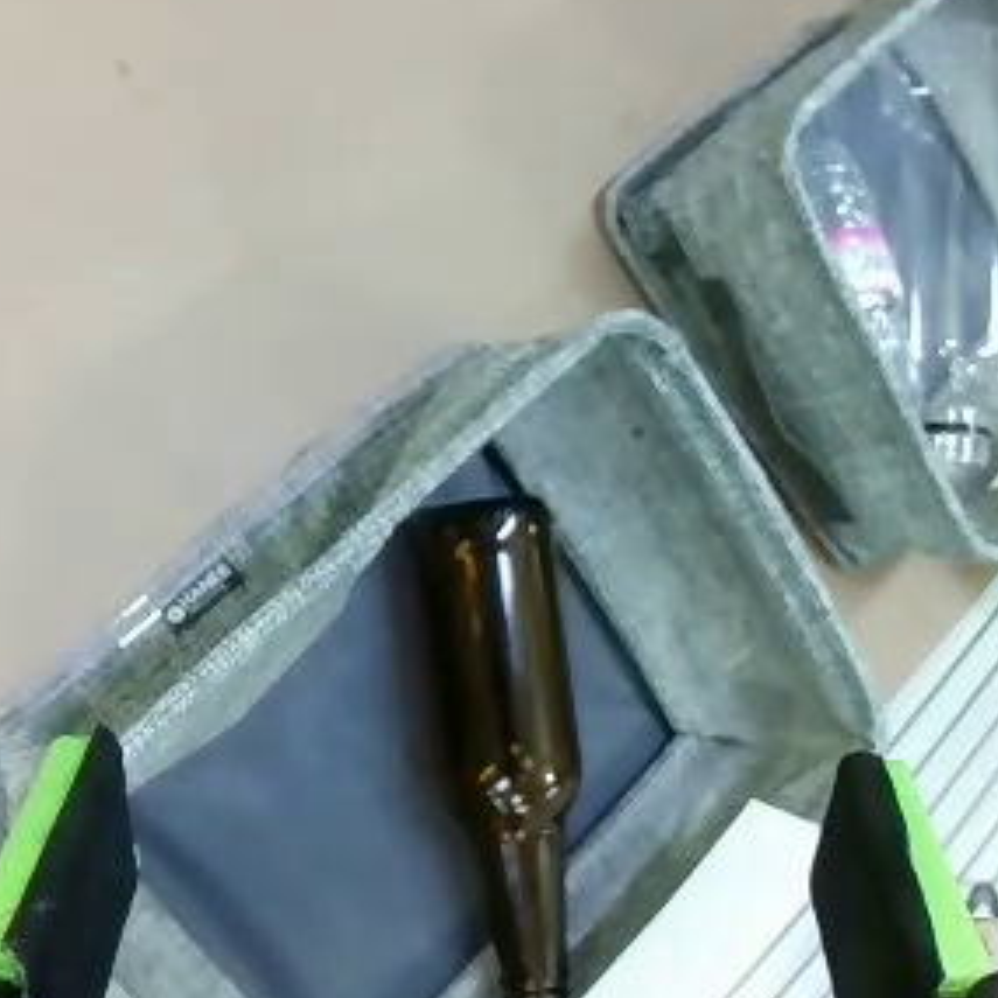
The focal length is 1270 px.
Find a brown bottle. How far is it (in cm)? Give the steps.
Location: (488, 555)
Edges: (449, 764), (577, 747)
Apparent span = √((577 − 449)² + (764 − 747)²) = 129 px
True span ≈ 4.9 cm
Depth = focal length × true span / apparent span = 1270 × 4.9 / 129 = 48.2 cm
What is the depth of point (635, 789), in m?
0.525
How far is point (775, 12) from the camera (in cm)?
63.7
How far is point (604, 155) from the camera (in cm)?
57.4
